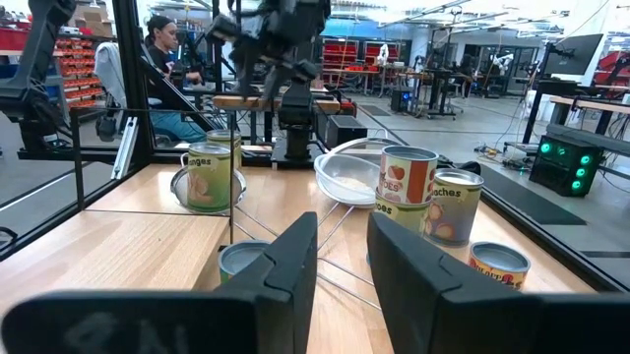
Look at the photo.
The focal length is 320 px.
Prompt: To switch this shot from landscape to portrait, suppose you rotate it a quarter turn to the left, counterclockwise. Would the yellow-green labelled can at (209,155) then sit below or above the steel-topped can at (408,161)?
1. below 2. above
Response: 1

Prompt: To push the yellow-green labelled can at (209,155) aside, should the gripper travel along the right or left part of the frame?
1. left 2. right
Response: 1

